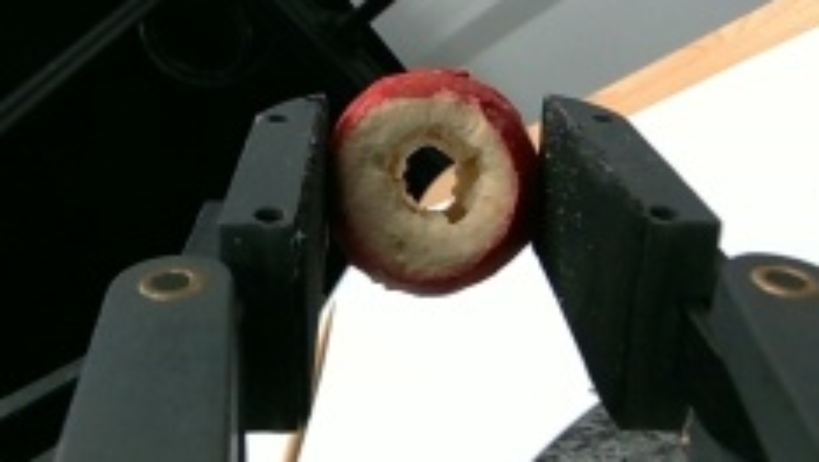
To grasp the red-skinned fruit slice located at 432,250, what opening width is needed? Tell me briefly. 27 millimetres wide.
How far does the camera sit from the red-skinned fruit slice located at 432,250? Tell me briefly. Roughly 104 millimetres.
